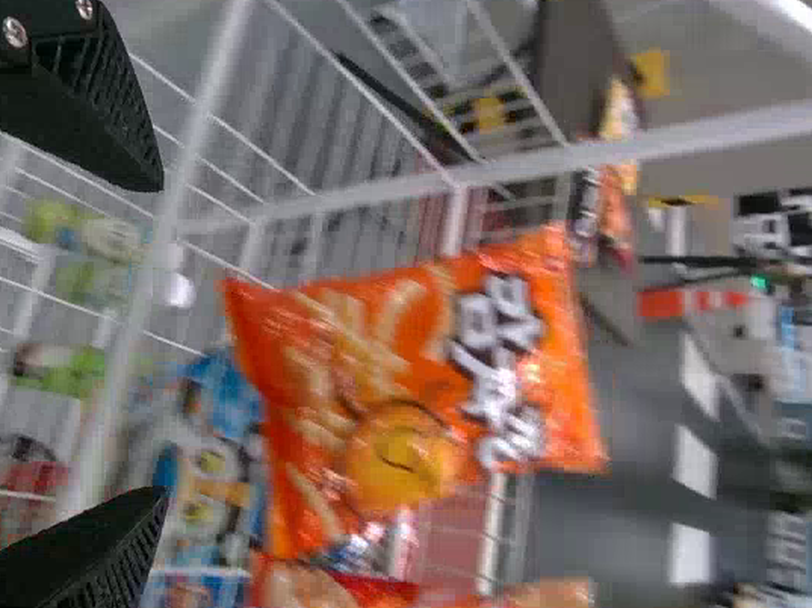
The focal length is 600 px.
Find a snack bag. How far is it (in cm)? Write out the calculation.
Position in the image: (413, 381)
Opposite edges: (267, 417), (584, 360)
Size in the image = sqrt((584 - 267)^2 + (417 - 360)^2) = 322 px
Actual size: about 20.1 cm
Distance from the camera = focal length * actual size / size in the image = 600 * 20.1 / 322 = 37.5 cm
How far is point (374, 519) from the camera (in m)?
0.346
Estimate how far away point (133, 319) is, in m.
0.287
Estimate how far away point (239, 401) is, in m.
0.474
